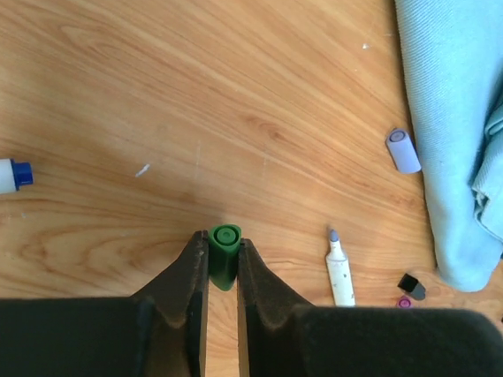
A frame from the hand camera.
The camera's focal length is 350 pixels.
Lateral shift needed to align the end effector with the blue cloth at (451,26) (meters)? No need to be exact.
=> right: 0.11 meters
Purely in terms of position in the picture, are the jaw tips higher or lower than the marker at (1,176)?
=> lower
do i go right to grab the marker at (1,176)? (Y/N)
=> N
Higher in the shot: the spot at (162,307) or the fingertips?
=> the fingertips
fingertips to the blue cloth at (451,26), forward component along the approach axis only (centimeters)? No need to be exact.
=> 9 centimeters
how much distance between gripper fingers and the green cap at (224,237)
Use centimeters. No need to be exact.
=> 2 centimeters
